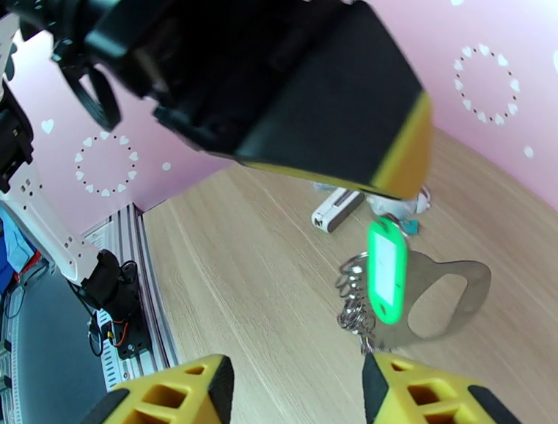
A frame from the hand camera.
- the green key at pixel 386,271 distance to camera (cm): 11.6
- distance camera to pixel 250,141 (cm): 7.5
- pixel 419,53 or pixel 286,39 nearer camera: pixel 286,39
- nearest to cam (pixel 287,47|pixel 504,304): pixel 287,47
